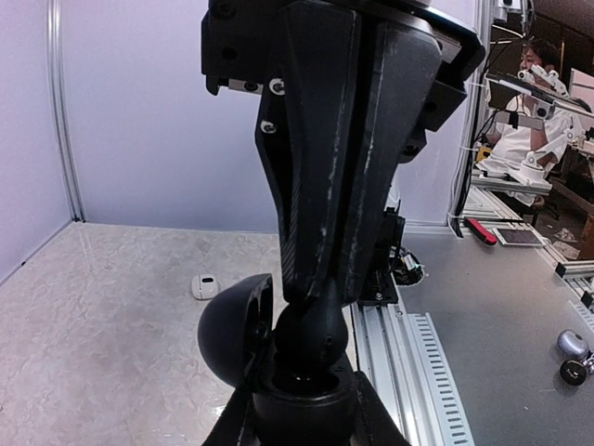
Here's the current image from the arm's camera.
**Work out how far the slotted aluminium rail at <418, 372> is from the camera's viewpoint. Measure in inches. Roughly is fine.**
15

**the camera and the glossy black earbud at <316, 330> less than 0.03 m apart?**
No.

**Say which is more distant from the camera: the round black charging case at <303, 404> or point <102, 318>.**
point <102, 318>

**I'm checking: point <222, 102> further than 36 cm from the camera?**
Yes.

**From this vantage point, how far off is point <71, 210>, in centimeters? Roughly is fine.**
79

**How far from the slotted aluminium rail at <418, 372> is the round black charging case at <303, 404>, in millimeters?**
402

